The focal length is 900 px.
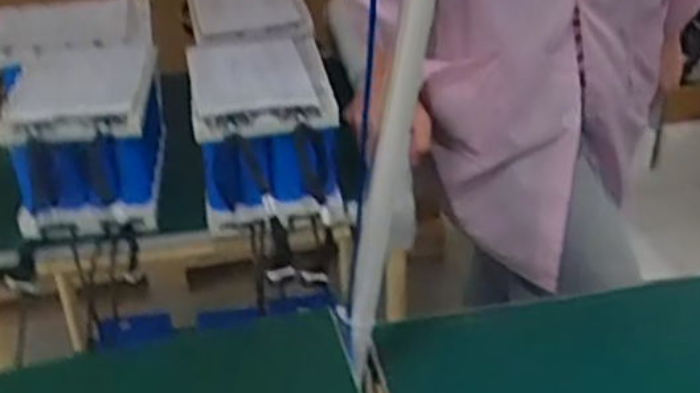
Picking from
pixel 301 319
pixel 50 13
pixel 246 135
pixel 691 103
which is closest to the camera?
pixel 301 319

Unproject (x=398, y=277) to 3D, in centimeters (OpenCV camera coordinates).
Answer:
(6.6, 10.8, 120.8)

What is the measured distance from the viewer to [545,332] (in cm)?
103.8

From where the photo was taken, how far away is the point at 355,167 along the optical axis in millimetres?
1081

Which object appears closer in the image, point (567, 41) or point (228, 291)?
point (567, 41)

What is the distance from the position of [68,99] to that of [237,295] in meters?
1.007

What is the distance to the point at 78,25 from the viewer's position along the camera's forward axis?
1245 millimetres

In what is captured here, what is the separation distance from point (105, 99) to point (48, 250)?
20.2 cm

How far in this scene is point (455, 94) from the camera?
3.517 ft

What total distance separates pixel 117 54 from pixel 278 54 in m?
0.214

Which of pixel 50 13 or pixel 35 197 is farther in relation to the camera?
pixel 50 13

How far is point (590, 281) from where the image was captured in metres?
1.146

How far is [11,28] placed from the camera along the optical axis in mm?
1237

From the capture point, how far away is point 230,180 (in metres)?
1.073

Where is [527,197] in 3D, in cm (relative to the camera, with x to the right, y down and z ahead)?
(21.9, 0.2, 112.2)

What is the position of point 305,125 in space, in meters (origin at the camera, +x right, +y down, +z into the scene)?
(-0.052, -0.083, 1.035)

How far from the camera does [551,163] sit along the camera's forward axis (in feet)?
3.679

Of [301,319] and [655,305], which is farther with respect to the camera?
[655,305]

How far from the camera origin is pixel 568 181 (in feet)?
3.715

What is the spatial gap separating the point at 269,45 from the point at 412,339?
0.429m

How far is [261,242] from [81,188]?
23.1 centimetres

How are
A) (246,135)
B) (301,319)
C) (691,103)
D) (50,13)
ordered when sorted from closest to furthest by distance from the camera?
(301,319), (246,135), (50,13), (691,103)

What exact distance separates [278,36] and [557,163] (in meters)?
0.399
